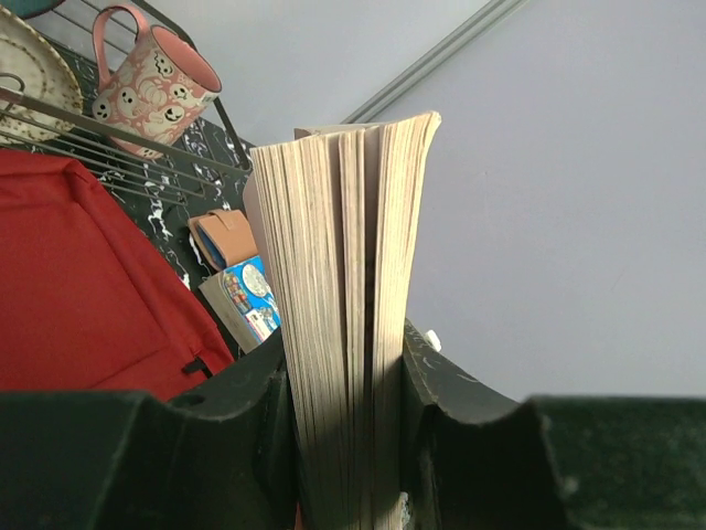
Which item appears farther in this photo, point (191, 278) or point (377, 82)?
point (377, 82)

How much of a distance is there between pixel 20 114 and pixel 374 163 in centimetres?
39.0

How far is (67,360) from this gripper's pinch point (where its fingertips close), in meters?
0.253

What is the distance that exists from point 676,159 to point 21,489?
2.783 ft

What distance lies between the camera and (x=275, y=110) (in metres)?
0.798

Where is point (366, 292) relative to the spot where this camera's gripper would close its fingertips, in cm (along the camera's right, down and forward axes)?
(0.4, -1.4, -5.7)

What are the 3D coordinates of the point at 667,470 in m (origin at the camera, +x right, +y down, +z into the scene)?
(0.023, 0.015, 0.031)

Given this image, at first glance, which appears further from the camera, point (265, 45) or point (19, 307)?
point (265, 45)

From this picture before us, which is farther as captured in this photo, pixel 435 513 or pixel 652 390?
pixel 652 390

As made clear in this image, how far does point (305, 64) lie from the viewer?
0.726 m

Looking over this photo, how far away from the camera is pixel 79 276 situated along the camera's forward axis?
13.16 inches

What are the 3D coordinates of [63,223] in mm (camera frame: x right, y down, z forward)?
(-233, -36, 340)

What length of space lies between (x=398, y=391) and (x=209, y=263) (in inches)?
18.59

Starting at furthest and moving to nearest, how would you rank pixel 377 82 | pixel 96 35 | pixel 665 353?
1. pixel 377 82
2. pixel 665 353
3. pixel 96 35

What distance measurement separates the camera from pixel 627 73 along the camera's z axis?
2.315 ft

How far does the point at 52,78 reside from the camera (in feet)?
1.129

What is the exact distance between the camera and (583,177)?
0.721m

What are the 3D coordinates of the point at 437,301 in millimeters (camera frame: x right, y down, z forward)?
(154, 62, 804)

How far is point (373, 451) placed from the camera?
10.0 centimetres

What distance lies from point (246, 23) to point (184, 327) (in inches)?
17.98

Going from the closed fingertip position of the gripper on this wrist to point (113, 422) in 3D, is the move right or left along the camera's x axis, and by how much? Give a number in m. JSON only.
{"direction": "left", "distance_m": 0.018}

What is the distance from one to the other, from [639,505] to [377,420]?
7.1cm

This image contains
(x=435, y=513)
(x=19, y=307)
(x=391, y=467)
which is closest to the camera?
(x=435, y=513)

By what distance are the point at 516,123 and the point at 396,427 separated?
0.791 metres

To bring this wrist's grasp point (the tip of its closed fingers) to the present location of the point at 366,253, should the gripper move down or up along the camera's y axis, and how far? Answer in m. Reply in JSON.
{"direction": "up", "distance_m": 0.022}

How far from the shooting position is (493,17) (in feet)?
2.609

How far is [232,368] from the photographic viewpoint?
9.5 centimetres
